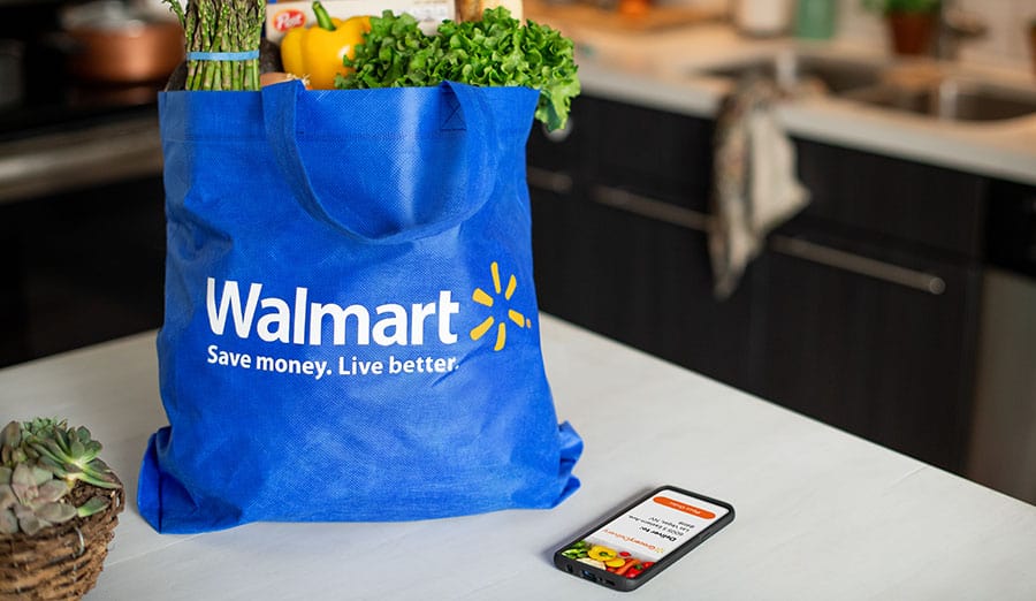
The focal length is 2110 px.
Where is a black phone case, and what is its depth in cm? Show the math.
Position in the image: (653, 569)
Opposite edges: (563, 571), (733, 509)
Apparent size = √((733 - 563)² + (571 - 509)²) = 181 px
Physical size ≈ 16.4 cm
Depth = focal length × physical size / apparent size = 2110 × 16.4 / 181 = 191.2 cm
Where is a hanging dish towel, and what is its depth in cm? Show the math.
Position in the image: (748, 180)
Opposite edges: (732, 293), (762, 78)
Apparent size = √((762 - 732)² + (293 - 78)²) = 217 px
Physical size ≈ 38.6 cm
Depth = focal length × physical size / apparent size = 2110 × 38.6 / 217 = 375.3 cm
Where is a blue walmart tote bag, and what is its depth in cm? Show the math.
Position in the image: (351, 311)
Opposite edges: (348, 93), (351, 518)
Apparent size = √((351 - 348)² + (518 - 93)²) = 425 px
Physical size ≈ 39.2 cm
Depth = focal length × physical size / apparent size = 2110 × 39.2 / 425 = 194.6 cm
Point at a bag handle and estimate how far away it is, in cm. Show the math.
Position in the image: (452, 119)
Opposite edges: (273, 149), (499, 160)
Apparent size = √((499 - 273)² + (160 - 149)²) = 226 px
Physical size ≈ 20.3 cm
Depth = focal length × physical size / apparent size = 2110 × 20.3 / 226 = 189.5 cm
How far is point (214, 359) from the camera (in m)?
1.969
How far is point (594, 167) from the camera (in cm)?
422.1
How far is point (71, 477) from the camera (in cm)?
182.4
